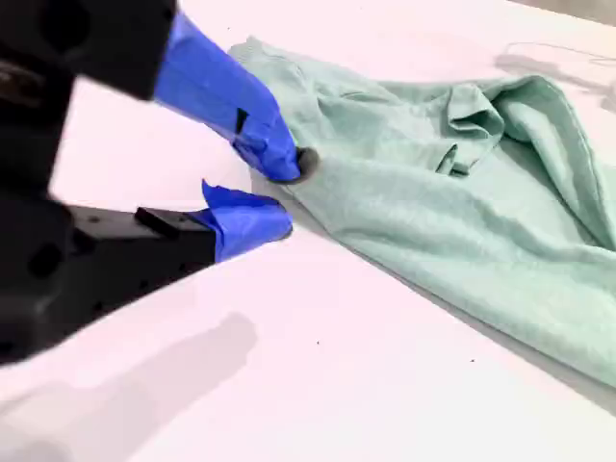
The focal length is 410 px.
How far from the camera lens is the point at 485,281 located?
0.522 feet

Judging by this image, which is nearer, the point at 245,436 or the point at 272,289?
the point at 245,436

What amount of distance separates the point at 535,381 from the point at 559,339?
1.9 centimetres

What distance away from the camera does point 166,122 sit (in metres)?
0.252

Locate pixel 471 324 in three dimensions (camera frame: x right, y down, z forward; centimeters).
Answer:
(5.1, 4.1, 15.2)

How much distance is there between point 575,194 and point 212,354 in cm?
18.5

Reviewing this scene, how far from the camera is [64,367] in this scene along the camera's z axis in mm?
132

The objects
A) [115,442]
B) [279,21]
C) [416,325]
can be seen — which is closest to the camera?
[115,442]

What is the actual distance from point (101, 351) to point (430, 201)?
13.5cm

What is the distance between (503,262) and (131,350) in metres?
0.142

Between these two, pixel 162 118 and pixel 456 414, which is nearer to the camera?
pixel 456 414

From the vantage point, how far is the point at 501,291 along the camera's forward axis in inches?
6.14

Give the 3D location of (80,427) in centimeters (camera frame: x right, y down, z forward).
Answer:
(-6.9, 6.3, 11.9)

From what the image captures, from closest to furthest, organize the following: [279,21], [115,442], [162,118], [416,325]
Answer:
[115,442] → [416,325] → [162,118] → [279,21]

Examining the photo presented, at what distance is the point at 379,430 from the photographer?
0.121 meters

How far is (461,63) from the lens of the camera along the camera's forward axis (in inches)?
13.98

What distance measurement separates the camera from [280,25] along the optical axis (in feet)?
1.342

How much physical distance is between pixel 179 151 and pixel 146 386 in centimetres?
14.2

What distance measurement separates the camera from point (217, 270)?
0.164 meters

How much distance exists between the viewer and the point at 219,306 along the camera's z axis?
5.94 inches

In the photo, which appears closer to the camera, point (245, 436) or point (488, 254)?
point (245, 436)

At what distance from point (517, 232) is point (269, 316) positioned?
10.8 cm

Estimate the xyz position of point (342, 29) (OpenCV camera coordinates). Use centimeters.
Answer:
(1.2, -20.9, 41.2)
